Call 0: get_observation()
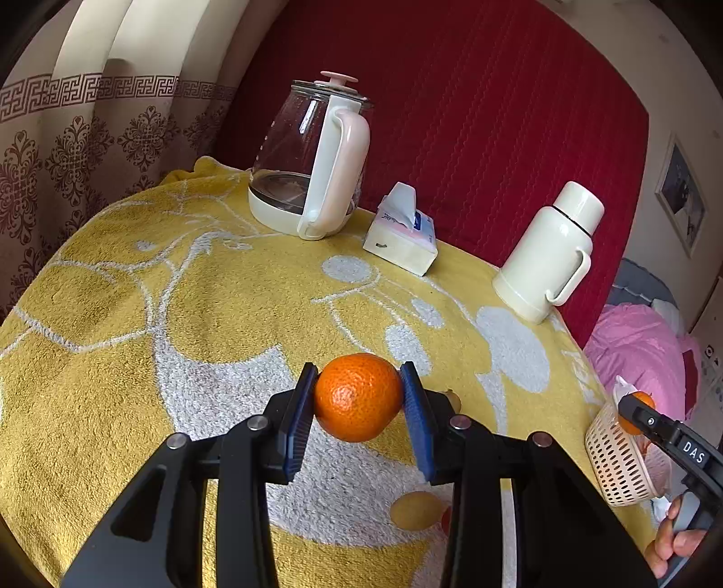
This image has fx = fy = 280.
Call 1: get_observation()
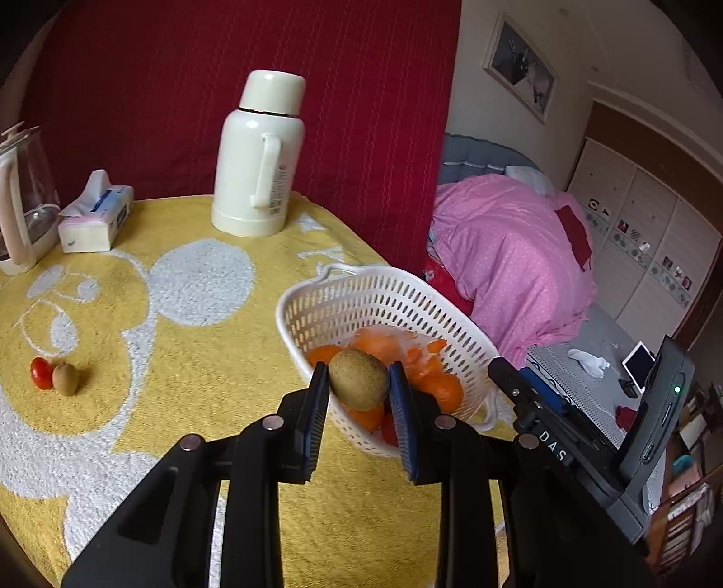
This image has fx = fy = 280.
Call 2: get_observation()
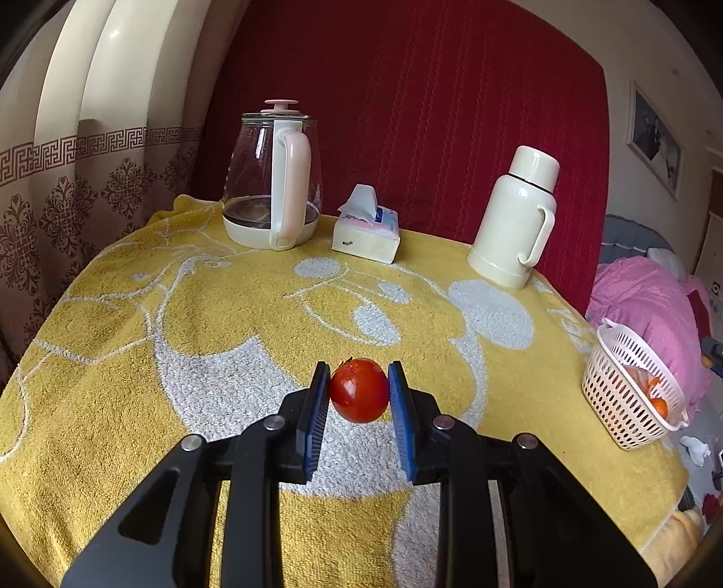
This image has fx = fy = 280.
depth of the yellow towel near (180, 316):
21.1 centimetres
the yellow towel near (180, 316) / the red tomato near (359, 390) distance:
18.8 centimetres
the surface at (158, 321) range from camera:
19.7 centimetres
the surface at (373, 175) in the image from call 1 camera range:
98.8 centimetres
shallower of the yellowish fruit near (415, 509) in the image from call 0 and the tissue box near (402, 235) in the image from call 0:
the yellowish fruit
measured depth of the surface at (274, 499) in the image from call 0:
11.2 centimetres
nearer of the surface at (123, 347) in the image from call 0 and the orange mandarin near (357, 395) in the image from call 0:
the orange mandarin near (357, 395) in the image from call 0
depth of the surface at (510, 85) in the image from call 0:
66.1 centimetres
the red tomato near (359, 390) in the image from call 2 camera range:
11.3 centimetres
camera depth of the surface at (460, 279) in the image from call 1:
118.6 centimetres
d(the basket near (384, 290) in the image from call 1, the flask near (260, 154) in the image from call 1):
23.5 centimetres
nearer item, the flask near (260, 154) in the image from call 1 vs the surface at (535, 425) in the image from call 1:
the surface at (535, 425) in the image from call 1
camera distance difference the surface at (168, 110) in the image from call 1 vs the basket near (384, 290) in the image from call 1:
24.4 centimetres
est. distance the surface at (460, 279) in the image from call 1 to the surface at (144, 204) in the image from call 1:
117.2 centimetres
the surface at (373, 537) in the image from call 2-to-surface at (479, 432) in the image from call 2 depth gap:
7.3 centimetres
